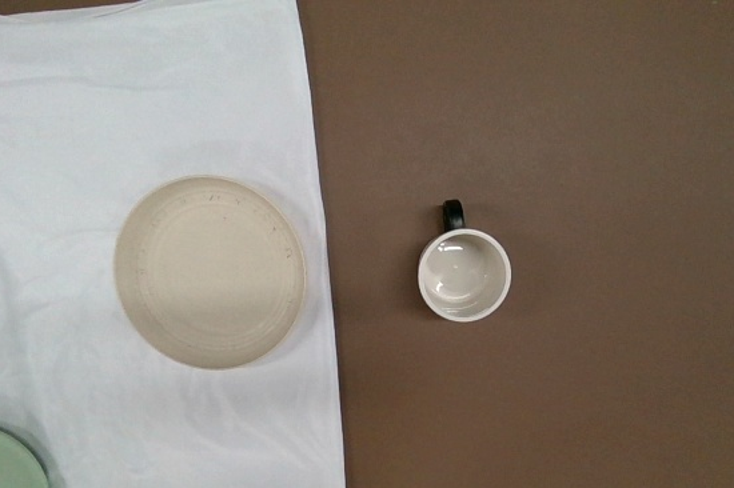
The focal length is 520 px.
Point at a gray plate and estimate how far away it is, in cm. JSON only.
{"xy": [210, 271], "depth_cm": 60.8}
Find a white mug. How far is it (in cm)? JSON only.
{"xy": [465, 275], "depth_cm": 60.4}
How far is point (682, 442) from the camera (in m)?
0.637
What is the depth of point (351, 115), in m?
0.579
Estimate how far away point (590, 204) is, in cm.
58.7
